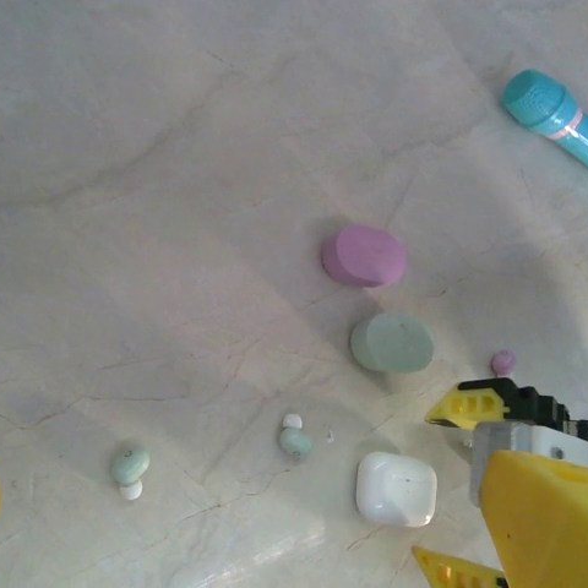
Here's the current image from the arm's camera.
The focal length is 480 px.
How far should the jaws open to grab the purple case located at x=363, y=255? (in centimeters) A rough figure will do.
About 4 centimeters.
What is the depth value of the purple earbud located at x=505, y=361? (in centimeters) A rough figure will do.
I'd estimate 39 centimeters.
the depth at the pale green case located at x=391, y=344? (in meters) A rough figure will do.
It's roughly 0.33 meters from the lens.
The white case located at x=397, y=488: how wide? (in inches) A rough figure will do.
2 inches or so.
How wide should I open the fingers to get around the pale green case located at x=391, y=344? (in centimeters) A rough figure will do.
About 4 centimeters, judging by the image.
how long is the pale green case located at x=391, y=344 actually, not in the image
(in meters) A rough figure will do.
close to 0.06 meters
